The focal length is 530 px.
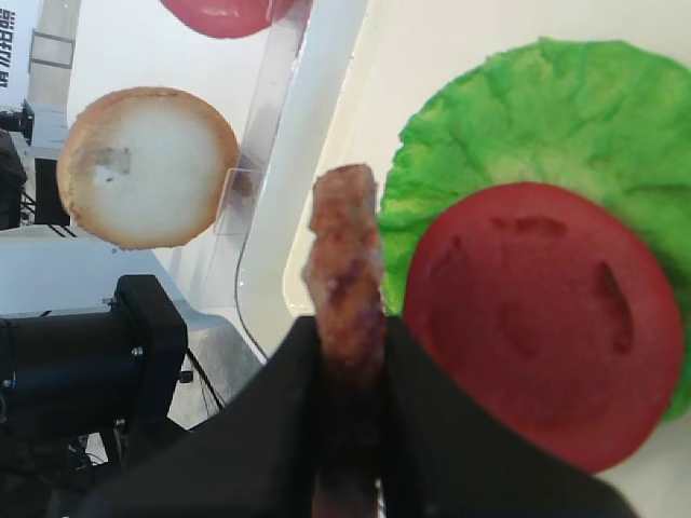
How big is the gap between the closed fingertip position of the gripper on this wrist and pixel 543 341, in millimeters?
58

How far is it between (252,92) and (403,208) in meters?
0.17

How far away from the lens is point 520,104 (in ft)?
0.53

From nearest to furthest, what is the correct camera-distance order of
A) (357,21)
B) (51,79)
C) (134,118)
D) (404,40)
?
1. (404,40)
2. (357,21)
3. (134,118)
4. (51,79)

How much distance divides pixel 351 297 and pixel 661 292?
0.08m

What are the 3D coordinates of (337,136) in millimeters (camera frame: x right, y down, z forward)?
(-6, -53, 262)

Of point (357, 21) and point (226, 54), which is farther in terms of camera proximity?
point (226, 54)

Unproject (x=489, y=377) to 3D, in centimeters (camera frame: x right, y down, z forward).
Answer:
(4.2, 4.0, 15.6)

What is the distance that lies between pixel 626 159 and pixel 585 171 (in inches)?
0.42

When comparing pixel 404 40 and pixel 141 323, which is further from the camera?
pixel 141 323

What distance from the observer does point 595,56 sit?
0.14 metres

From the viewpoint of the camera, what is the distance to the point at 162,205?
11.76 inches

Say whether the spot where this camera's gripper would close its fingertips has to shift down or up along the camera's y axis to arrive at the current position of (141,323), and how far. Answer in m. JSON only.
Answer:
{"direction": "down", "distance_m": 0.040}

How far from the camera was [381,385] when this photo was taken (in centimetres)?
10.0

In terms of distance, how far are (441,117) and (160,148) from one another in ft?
0.55

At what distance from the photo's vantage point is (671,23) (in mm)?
147

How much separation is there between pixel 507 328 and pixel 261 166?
19.3 cm

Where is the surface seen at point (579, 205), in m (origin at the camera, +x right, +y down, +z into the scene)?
(0.061, -0.010, 0.139)

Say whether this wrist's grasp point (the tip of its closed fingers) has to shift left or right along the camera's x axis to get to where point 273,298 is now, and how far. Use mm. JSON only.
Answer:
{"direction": "left", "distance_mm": 41}

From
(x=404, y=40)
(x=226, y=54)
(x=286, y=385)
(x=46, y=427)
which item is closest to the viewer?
(x=286, y=385)

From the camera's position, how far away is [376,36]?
240 millimetres

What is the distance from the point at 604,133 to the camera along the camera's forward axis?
0.14 m

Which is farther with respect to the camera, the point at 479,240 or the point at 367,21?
the point at 367,21

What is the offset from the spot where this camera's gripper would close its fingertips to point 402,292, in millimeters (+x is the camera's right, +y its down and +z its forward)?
(20, -7, 70)

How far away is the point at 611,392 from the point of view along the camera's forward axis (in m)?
0.13

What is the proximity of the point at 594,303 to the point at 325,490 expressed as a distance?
0.268 feet

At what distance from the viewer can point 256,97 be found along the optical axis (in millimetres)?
315
